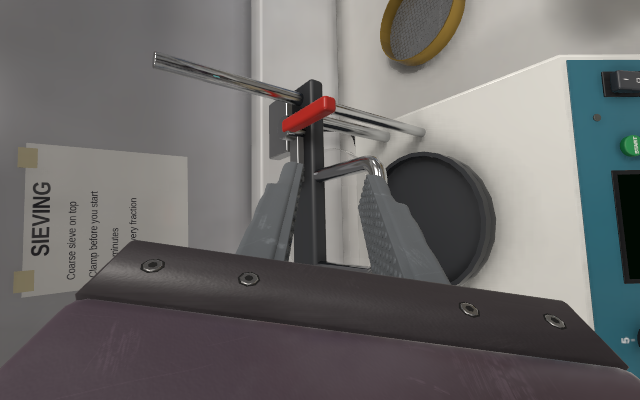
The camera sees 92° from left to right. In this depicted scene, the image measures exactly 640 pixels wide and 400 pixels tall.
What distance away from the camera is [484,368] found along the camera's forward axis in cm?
5.6

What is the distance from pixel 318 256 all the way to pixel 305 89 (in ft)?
0.498

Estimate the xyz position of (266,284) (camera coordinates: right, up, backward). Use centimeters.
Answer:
(-1.2, -1.8, -6.7)

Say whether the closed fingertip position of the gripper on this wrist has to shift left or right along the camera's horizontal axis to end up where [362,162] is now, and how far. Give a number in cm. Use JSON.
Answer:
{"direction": "right", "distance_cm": 2.3}

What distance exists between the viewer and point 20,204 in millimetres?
418

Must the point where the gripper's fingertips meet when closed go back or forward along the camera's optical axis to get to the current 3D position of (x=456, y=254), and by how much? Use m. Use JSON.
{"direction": "forward", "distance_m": 0.155}

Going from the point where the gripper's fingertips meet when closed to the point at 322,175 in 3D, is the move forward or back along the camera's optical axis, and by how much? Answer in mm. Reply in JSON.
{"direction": "forward", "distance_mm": 74}

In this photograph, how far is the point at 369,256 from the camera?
0.141 metres

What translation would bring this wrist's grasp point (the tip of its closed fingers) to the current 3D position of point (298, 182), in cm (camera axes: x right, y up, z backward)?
(-1.8, 0.1, 3.4)

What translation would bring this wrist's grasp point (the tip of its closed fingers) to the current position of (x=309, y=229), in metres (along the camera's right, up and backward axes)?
(-0.016, -0.033, -0.084)

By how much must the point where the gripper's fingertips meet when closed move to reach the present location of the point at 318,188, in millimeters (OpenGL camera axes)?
(-8, 2, -86)

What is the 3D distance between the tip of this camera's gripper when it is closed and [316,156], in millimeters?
94

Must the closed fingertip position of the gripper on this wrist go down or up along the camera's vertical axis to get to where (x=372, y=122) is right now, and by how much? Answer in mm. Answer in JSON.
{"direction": "up", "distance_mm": 78}

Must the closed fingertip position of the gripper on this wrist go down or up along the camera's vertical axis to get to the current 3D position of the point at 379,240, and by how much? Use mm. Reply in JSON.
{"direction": "down", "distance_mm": 25}

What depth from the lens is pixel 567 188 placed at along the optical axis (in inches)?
10.82

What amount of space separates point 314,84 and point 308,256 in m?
0.154

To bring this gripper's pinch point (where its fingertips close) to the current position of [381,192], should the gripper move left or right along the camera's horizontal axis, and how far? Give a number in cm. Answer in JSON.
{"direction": "right", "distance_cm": 2.4}

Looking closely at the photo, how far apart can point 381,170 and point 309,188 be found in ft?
0.264

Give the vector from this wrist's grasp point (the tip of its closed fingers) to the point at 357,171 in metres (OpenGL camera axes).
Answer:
(0.021, 0.013, -0.043)

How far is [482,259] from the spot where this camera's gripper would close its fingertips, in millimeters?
218
